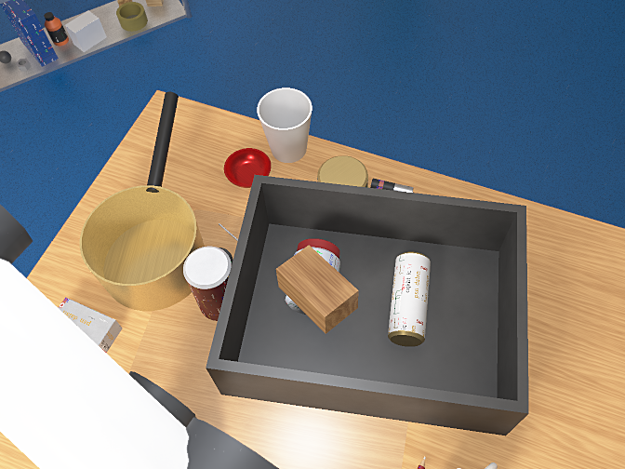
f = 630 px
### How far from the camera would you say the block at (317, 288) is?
83.0 centimeters

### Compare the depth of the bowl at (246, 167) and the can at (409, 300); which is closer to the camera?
The can

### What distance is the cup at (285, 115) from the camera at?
108.6 centimeters

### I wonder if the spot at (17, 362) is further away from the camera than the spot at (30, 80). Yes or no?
No

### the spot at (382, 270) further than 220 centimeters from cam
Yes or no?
No

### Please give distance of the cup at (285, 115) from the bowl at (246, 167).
11.2 centimeters

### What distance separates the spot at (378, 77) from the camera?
212.7 centimeters

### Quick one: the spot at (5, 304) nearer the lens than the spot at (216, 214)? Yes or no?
Yes

